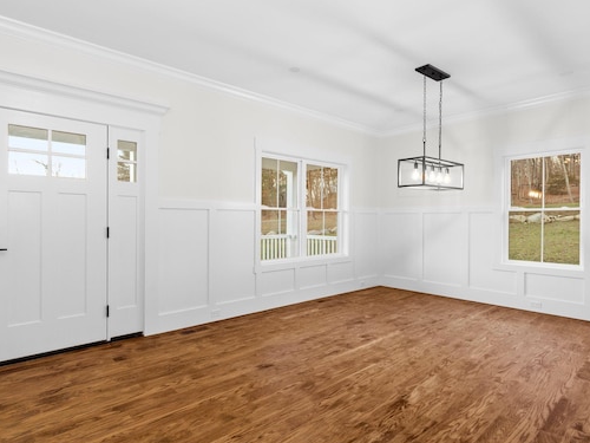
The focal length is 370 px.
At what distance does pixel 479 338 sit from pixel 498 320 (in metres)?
0.90

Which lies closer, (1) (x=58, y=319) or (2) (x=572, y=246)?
(1) (x=58, y=319)

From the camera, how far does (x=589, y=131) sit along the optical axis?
4.77 metres

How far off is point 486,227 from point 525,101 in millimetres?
1798

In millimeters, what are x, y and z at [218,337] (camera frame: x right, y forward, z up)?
(-809, 3831, -1226)

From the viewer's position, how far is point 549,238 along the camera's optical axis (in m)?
5.18

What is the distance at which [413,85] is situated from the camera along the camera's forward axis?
4.63m

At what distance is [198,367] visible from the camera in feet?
9.91

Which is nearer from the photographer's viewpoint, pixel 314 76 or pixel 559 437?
pixel 559 437

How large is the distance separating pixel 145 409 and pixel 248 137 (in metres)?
3.43

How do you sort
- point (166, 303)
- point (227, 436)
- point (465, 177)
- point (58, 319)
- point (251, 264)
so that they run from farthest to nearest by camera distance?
point (465, 177) > point (251, 264) > point (166, 303) > point (58, 319) > point (227, 436)

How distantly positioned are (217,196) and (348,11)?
246 cm

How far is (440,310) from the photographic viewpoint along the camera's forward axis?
5.10 meters

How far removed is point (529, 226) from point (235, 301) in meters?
4.16

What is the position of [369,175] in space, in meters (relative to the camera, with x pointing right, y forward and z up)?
(1.36, 6.80, 0.83)

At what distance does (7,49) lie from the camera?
10.0ft

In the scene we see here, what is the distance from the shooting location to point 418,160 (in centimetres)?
386

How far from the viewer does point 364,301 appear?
555 centimetres

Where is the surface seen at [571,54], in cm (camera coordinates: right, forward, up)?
(273, 379, 164)

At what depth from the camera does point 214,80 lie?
14.4 ft

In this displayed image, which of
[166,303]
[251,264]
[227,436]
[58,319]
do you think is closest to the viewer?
[227,436]

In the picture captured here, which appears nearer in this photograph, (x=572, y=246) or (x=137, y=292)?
(x=137, y=292)

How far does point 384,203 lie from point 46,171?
17.3 feet
